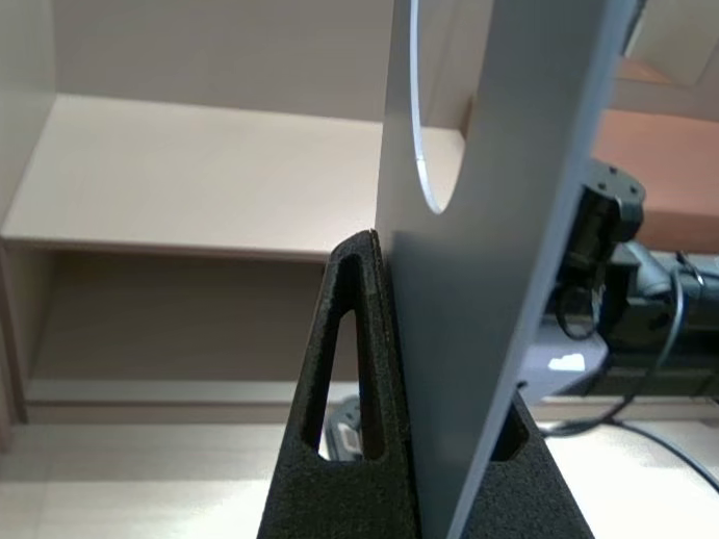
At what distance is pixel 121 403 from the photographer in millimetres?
1074

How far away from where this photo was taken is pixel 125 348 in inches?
45.73

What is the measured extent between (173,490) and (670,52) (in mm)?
1168

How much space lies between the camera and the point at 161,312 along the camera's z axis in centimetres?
124.5

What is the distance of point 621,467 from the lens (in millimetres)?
1120

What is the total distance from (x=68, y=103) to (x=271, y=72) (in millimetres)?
352

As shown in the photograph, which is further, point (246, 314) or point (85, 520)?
point (246, 314)

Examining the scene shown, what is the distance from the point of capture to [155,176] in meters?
1.03

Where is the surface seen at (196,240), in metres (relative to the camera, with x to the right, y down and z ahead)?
(-0.231, -0.040, 0.939)

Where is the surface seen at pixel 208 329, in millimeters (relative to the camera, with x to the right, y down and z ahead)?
(-282, 111, 1241)

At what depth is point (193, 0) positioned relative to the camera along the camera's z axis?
3.587 ft

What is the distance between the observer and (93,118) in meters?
1.11

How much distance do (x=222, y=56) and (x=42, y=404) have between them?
2.132ft

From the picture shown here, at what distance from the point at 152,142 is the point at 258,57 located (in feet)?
0.79

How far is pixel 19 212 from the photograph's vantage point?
0.90 metres

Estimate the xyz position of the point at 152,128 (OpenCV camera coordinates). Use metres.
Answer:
(-0.352, -0.239, 1.128)

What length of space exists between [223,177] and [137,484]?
487 mm

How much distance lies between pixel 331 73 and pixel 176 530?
0.80 m

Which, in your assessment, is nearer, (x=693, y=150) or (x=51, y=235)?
(x=51, y=235)

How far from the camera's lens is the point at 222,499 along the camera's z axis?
99.6cm
